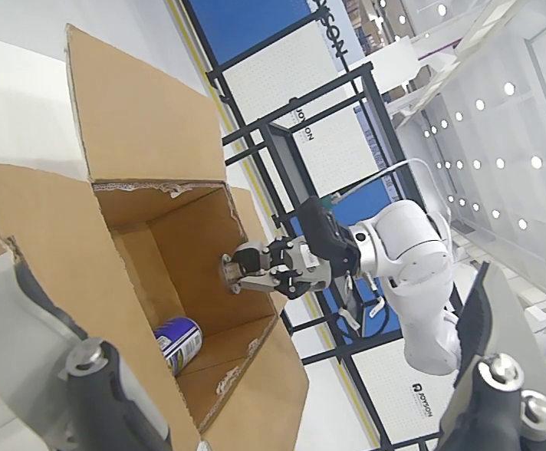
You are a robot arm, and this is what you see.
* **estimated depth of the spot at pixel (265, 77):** 325.5 centimeters
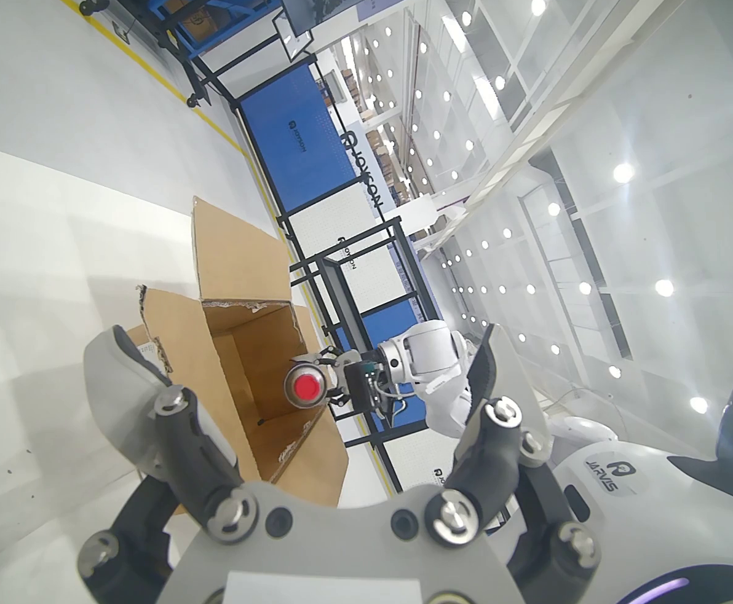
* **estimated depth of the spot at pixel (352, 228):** 334.0 centimeters
